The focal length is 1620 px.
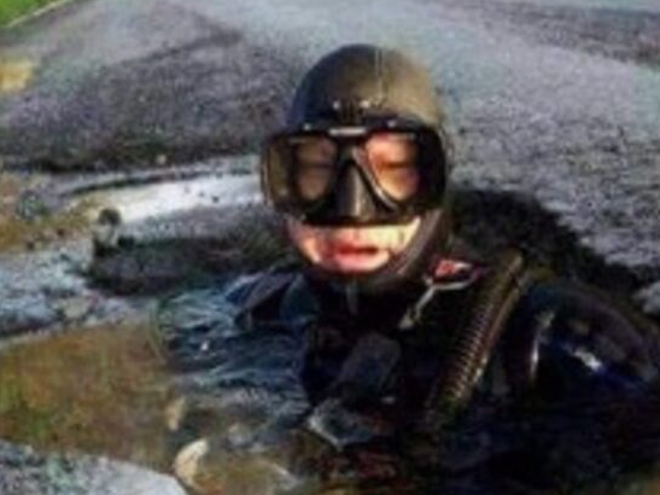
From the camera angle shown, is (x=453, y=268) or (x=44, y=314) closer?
(x=453, y=268)

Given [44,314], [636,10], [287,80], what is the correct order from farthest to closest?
[636,10] → [287,80] → [44,314]

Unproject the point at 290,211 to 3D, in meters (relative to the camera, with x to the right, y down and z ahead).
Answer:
(-0.09, -0.08, 3.82)

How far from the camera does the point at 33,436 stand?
3505 mm

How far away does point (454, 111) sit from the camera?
8455mm

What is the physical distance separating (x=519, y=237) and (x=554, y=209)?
186 millimetres

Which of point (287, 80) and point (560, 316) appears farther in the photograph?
point (287, 80)

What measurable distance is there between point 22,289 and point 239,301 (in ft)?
2.57

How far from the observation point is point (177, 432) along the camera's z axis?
3.64m

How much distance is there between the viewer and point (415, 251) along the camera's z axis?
377cm

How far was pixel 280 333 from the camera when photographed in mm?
4515

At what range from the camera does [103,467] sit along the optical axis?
326 cm

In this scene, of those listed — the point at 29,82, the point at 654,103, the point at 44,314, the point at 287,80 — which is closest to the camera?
the point at 44,314

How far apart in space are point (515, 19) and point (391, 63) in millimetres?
11200

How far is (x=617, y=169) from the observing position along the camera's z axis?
6.31 m

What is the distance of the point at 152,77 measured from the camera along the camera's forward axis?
11987 millimetres

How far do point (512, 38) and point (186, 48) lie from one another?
316 centimetres

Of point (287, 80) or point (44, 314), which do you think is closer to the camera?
point (44, 314)

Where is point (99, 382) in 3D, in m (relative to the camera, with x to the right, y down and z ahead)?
(-0.59, 0.34, 4.10)

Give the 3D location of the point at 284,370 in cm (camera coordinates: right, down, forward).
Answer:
(-12, 32, 424)

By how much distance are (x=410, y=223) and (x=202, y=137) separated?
15.9 ft

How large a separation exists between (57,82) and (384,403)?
9193 millimetres

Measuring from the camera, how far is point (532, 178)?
20.6 feet
